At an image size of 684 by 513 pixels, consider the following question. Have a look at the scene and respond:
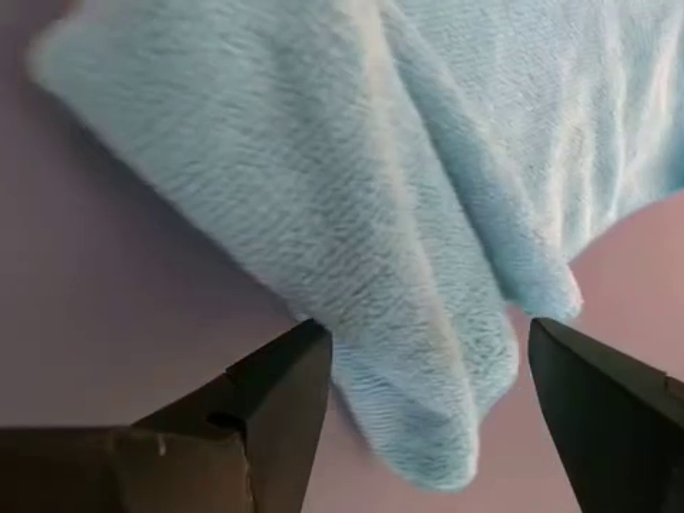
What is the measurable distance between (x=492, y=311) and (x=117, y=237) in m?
0.10

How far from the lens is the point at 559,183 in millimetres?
176

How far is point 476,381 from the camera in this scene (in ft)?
0.44

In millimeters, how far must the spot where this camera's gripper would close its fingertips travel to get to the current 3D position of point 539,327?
25

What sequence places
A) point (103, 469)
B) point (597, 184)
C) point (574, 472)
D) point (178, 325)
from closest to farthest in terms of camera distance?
point (103, 469) < point (574, 472) < point (178, 325) < point (597, 184)

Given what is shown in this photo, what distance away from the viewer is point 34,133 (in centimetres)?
9.5

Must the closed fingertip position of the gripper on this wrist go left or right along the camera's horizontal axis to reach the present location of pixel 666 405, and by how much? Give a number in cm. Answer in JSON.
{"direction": "right", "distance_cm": 2.5}

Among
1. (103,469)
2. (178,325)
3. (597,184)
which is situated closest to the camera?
(103,469)

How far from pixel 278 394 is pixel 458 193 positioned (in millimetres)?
87

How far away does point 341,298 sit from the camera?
10.8cm

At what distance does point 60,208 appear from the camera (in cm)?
9.9

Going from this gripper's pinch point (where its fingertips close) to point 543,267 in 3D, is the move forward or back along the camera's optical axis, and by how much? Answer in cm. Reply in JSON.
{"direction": "forward", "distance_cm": 3.2}

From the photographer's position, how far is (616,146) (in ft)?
0.64

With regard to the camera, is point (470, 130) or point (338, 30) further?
point (470, 130)

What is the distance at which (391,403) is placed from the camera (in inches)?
4.99

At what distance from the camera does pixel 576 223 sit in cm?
18.8

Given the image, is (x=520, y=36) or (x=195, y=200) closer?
(x=195, y=200)

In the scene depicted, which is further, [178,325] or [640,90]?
[640,90]

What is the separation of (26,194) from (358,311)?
72 millimetres

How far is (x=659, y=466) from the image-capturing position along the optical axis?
0.192ft

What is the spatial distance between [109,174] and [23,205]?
0.02 meters

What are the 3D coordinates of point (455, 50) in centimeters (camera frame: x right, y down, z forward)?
(3.5, -6.3, 13.8)

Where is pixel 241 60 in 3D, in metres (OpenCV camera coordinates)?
(-0.019, -0.037, 0.089)

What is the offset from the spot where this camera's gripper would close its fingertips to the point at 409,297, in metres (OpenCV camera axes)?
(-0.004, -0.009, 0.004)

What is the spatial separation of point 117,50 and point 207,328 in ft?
0.22

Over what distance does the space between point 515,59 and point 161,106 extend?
0.390ft

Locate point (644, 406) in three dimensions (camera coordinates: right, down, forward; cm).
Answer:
(4.3, 2.1, 6.1)
